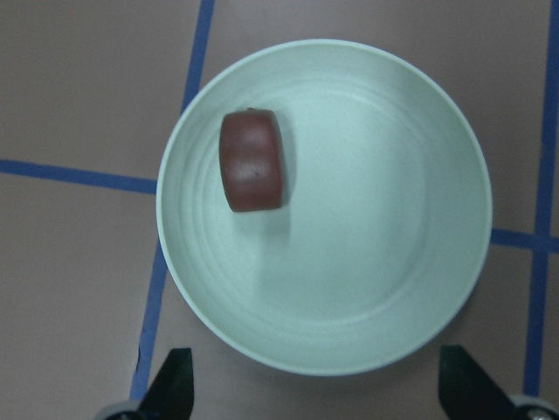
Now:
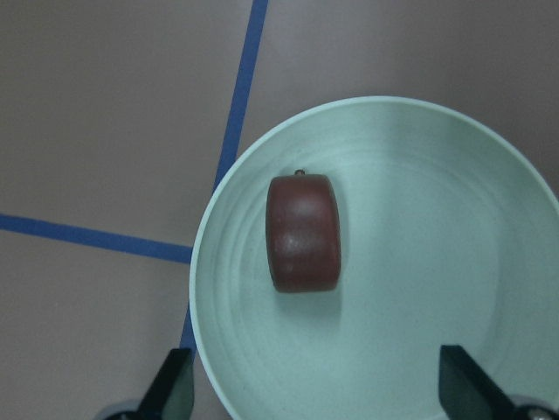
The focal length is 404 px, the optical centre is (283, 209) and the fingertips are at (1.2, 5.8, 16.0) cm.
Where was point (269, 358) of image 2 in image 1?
[229, 270]
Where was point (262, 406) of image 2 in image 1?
[223, 308]
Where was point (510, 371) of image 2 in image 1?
[433, 274]
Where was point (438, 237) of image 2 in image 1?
[373, 164]
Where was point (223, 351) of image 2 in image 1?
[189, 265]
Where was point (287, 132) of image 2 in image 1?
[237, 75]
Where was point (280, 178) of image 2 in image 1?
[231, 113]
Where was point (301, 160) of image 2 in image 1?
[253, 100]
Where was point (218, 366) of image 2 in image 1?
[185, 276]
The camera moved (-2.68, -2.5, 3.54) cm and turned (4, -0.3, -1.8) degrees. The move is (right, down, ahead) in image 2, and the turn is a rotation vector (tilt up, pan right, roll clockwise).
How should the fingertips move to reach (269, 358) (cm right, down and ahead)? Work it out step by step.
Same point in image 1: (229, 270)
Lens distortion: small
Corrected for the turn = (229, 270) rotated by (-4, 0.3, 1.8) degrees = (228, 297)
Disparity in y = 297 − 358 = -61 px
Pixels from centre = 297 − 209 = 88 px
Depth = (focal length × move down − pixels from centre × move ahead) ÷ disparity = (404 × (-2.5) − 88 × 3.54) ÷ (-61) = (-1010 − 311.52) ÷ (-61) = -1321.52 ÷ (-61) = 21.7 cm
Right of the camera = (x − centre x) × depth ÷ focal length = (269 − 283) × 21.7 ÷ 404 = -0.8 cm
Down from the camera = (y − centre y) × depth ÷ focal length = (358 − 209) × 21.7 ÷ 404 = 8.0 cm
From the fingertips = (right, down, depth) − fingertips = (-0.8, 8.0, 21.7) − (1.2, 5.8, 16.0) = (-2.0, 2.2, 5.7) cm
Would closing now pinch that exact spot? no
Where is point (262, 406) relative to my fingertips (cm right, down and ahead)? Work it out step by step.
Same point in image 1: (223, 308)
Lens distortion: small
Corrected for the turn = (223, 308) rotated by (-4, 0.3, 1.8) degrees = (220, 336)
Disparity in y = 336 − 406 = -70 px
Pixels from centre = 336 − 209 = 127 px
Depth = (focal length × move down − pixels from centre × move ahead) ÷ disparity = (404 × (-2.5) − 127 × 3.54) ÷ (-70) = (-1010 − 449.58) ÷ (-70) = -1459.58 ÷ (-70) = 20.9 cm
Right of the camera = (x − centre x) × depth ÷ focal length = (262 − 283) × 20.9 ÷ 404 = -1.1 cm
Down from the camera = (y − centre y) × depth ÷ focal length = (406 − 209) × 20.9 ÷ 404 = 10.2 cm
From the fingertips = (right, down, depth) − fingertips = (-1.1, 10.2, 20.9) − (1.2, 5.8, 16.0) = (-2.3, 4.4, 4.9) cm
Would closing now pinch that exact spot? no
